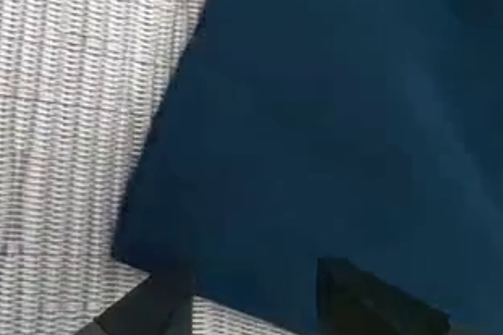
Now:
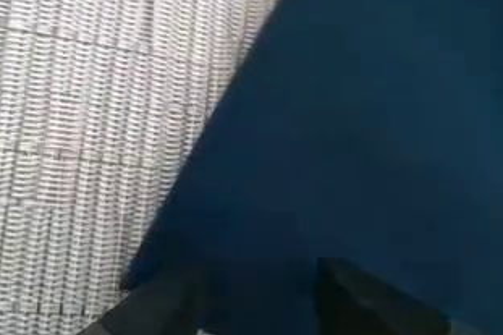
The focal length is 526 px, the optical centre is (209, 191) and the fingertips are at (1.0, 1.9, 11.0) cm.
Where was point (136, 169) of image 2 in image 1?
[33, 102]
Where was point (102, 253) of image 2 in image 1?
out of view
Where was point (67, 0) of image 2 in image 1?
out of view
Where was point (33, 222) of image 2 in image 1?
out of view
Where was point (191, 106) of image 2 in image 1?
[90, 37]
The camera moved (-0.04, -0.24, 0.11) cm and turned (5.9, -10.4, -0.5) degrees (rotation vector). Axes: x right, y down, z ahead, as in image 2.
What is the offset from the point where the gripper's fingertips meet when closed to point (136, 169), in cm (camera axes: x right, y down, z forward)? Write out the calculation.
Match in image 1: (33, 102)
Lens distortion: small
Corrected for the turn = (33, 102) rotated by (-5.9, 10.4, 0.5) degrees = (136, 159)
Parallax in y = 159 − 169 = -10 px
Pixels from centre = 159 − 191 = -32 px
Depth = (focal length × move down − pixels from centre × move ahead) ÷ parallax = (526 × (-0.24) − (-32) × 0.11) ÷ (-10) = (-126.24 − (-3.52)) ÷ (-10) = -122.72 ÷ (-10) = 12.3 cm
Right of the camera = (x − centre x) × depth ÷ focal length = (136 − 209) × 12.3 ÷ 526 = -1.7 cm
Down from the camera = (y − centre y) × depth ÷ focal length = (169 − 191) × 12.3 ÷ 526 = -0.5 cm
Offset = (right, down, depth) − fingertips = (-1.7, -0.5, 12.3) − (1.0, 1.9, 11.0) = (-2.7, -2.4, 1.3) cm
Is that point where the fingertips would close? no
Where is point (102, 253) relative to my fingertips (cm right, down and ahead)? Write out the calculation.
Match in image 1: out of view, so can't triangulate
Depth ≈ 11.1 cm
Right of the camera = (x − centre x) × depth ÷ focal length = (102 − 209) × 11.1 ÷ 526 = -2.3 cm
Down from the camera = (y − centre y) × depth ÷ focal length = (253 − 191) × 11.1 ÷ 526 = 1.3 cm
Offset = (right, down, depth) − fingertips = (-2.3, 1.3, 11.1) − (1.0, 1.9, 11.0) = (-3.3, -0.6, 0.1) cm
Is that point where the fingertips would close? maybe
